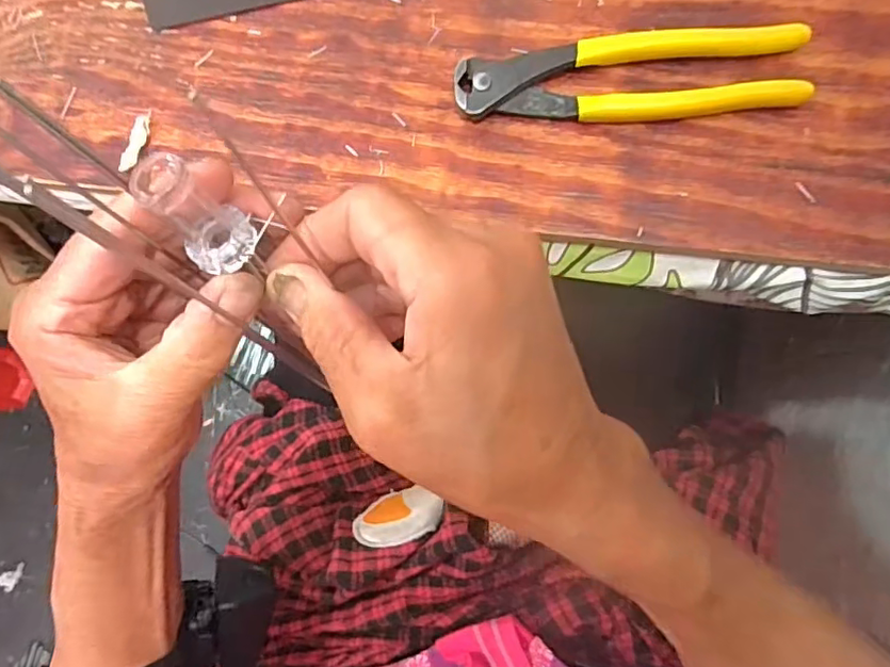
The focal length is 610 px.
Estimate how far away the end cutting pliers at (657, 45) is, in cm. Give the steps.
Opposite edges: (453, 99), (808, 81)
True size parallel to the image plane ≈ 17.7 cm
Size in pixels = √((808 - 453)² + (99 - 81)²) = 355 px
Depth = focal length × true size / size in pixels = 610 × 17.7 / 355 = 30.4 cm
